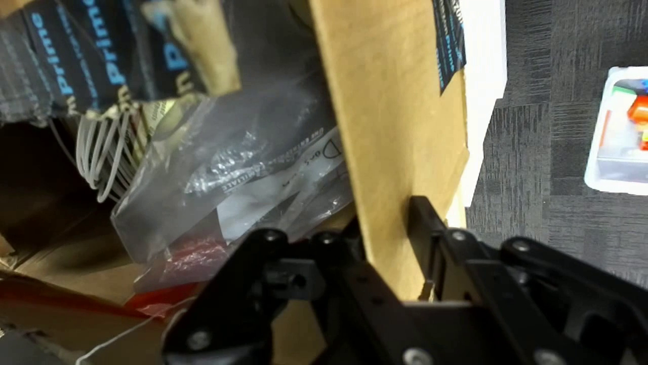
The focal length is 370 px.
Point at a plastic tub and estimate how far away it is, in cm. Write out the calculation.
Location: (617, 177)
Edges: (615, 67), (615, 192)
Size in the image = 192 - 67 = 125 px
True size ≈ 35.7 cm
Distance = focal length × true size / size in the image = 370 × 35.7 / 125 = 105.7 cm
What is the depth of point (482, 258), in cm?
11.5
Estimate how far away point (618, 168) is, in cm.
110.8
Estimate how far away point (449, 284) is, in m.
0.124
